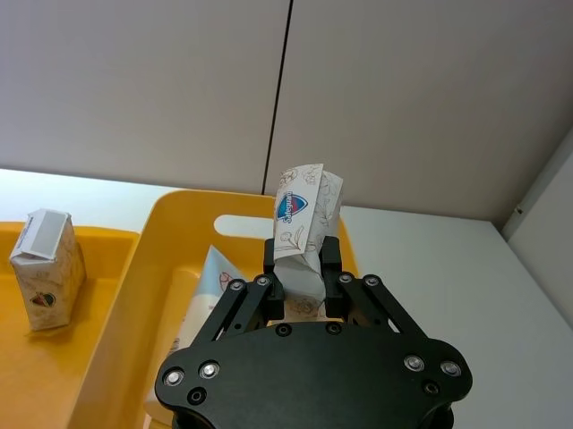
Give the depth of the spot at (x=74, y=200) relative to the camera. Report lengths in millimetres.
Approx. 491 millimetres.
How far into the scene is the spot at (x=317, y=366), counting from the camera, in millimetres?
Approx. 108 millimetres.
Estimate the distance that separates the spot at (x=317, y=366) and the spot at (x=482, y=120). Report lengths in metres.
Approx. 0.495 metres.
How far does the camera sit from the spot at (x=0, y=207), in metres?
Approx. 0.453 metres.
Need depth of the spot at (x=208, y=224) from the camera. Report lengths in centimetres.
Approx. 39.4 centimetres.
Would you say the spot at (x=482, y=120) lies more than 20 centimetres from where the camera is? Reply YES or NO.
YES.
